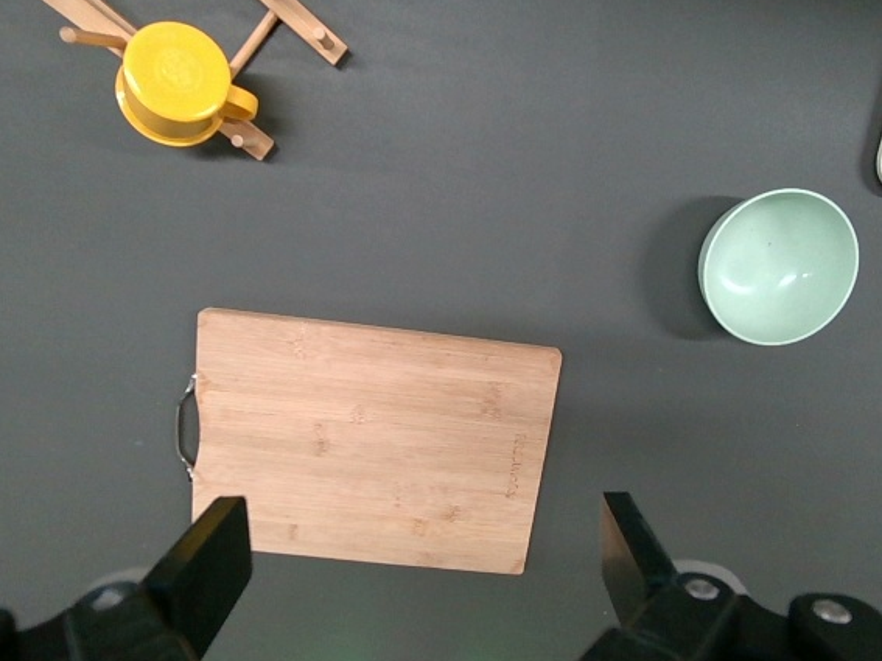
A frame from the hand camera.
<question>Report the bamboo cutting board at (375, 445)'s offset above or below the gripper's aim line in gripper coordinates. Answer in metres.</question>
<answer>0.106 down</answer>
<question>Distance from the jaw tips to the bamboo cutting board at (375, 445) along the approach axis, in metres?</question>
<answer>0.399</answer>
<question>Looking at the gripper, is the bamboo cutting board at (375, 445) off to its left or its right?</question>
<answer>left</answer>
